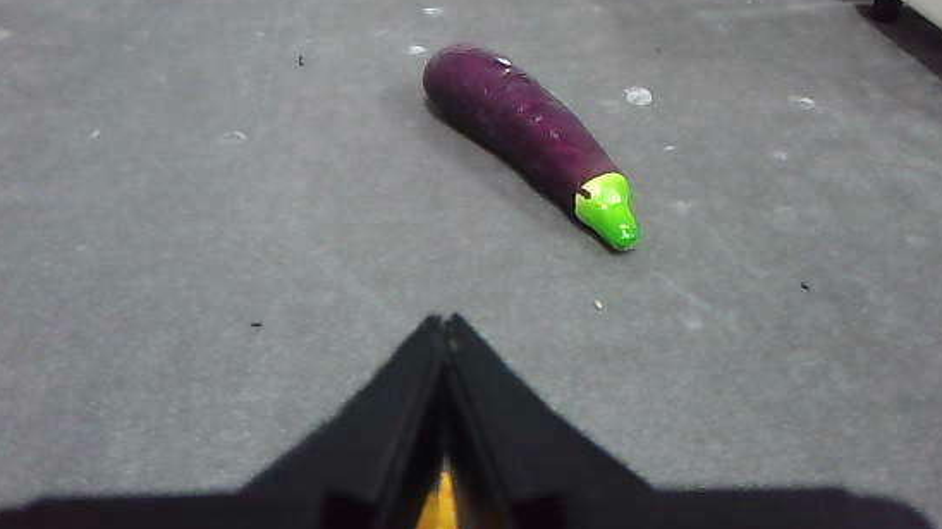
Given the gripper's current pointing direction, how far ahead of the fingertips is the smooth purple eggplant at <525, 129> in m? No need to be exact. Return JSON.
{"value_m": 0.25}
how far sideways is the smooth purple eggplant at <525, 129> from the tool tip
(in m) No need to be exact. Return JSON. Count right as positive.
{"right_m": 0.04}
